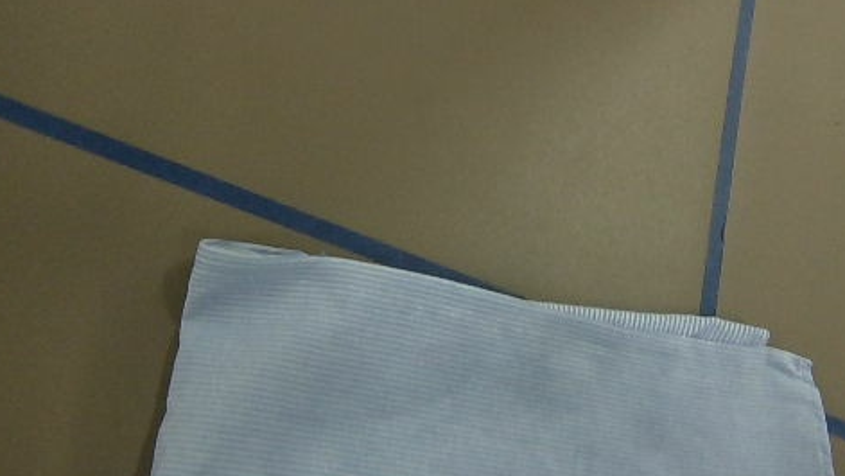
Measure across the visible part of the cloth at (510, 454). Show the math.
Real span ≈ 31.6 cm
Opposite edges: (156, 454), (829, 454)
Span in pixels = 829 - 156 = 673 px
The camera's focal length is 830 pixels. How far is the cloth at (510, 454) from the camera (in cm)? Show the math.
Depth = focal length × real span / span in pixels = 830 × 31.6 / 673 = 39.0 cm
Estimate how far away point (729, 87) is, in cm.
49.3
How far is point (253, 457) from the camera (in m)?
0.333
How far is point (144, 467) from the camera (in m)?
0.332
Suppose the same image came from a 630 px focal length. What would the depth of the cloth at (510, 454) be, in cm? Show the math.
Depth = focal length × real span / span in pixels = 630 × 31.6 / 673 = 29.6 cm
